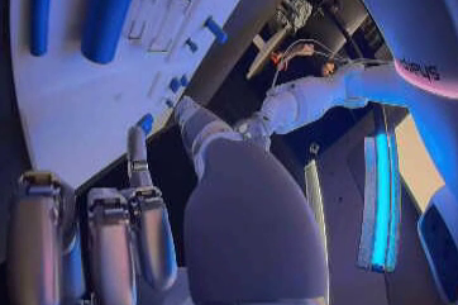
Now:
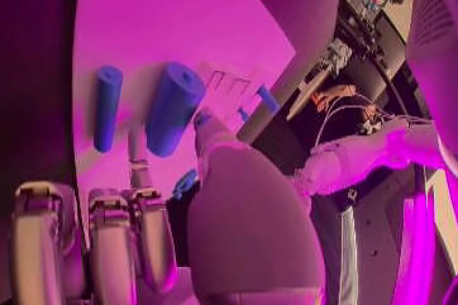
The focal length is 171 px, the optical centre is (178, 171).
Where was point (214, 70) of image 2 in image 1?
out of view
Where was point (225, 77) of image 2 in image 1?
out of view
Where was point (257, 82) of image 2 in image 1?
[203, 10]
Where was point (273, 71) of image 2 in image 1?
[222, 5]
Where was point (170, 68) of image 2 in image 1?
out of view
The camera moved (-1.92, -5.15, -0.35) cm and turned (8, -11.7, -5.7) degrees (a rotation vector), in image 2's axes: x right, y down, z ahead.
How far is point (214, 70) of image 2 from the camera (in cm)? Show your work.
Match in image 1: out of view, so can't triangulate
Estimated depth ≈ 14.0 cm
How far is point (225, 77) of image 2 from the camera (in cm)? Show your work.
Match in image 1: out of view, so can't triangulate
Estimated depth ≈ 15.5 cm
